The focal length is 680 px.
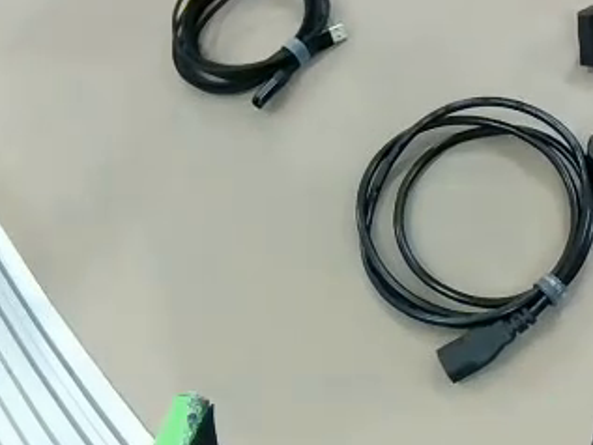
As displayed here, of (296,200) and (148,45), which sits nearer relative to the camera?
(296,200)

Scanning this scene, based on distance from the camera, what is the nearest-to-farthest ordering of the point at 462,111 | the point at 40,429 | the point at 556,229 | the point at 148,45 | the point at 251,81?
the point at 556,229
the point at 462,111
the point at 251,81
the point at 148,45
the point at 40,429

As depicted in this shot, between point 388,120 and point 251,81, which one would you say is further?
point 251,81

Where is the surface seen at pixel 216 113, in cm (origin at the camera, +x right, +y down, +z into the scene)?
(-6.5, -8.7, 53.0)

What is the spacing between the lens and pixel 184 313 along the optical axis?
0.469 metres

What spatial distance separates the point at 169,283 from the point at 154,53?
21.9 cm

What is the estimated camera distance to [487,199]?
1.421 ft

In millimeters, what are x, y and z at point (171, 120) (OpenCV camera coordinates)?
(-103, -83, 542)

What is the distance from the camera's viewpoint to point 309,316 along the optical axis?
439 millimetres

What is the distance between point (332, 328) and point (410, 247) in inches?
2.89

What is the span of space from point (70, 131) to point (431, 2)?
1.073 ft

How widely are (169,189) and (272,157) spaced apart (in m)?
0.085

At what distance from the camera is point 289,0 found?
0.556 meters

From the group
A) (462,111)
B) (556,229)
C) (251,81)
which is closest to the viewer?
(556,229)

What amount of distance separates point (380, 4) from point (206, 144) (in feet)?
0.589

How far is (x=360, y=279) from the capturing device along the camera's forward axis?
17.28 inches

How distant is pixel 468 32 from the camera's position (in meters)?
0.489

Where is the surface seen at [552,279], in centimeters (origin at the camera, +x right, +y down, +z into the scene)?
(14.9, 3.3, 37.4)

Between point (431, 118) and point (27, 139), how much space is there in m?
0.369

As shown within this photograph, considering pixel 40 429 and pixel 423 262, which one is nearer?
pixel 423 262

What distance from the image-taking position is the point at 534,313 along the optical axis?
14.74 inches

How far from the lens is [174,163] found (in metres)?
0.523

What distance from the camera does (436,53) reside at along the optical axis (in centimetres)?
49.0
